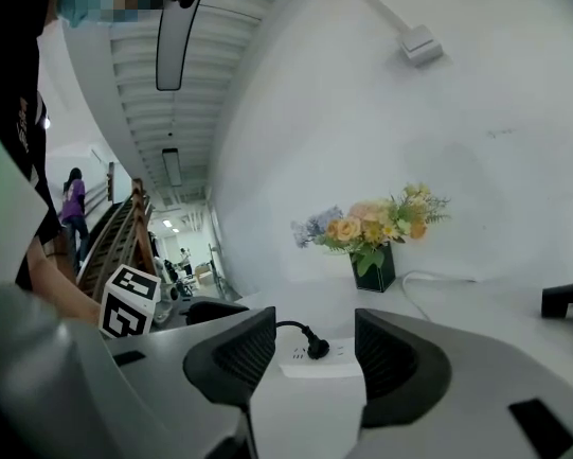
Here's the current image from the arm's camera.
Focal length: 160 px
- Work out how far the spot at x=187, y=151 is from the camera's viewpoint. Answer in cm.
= 258.7
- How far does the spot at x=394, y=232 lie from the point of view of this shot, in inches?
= 8.5
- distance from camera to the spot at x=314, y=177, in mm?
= 633
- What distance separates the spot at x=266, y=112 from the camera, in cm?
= 85.6
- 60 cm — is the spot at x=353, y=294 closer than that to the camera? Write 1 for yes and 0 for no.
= 1
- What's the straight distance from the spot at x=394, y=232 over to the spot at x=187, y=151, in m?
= 3.413
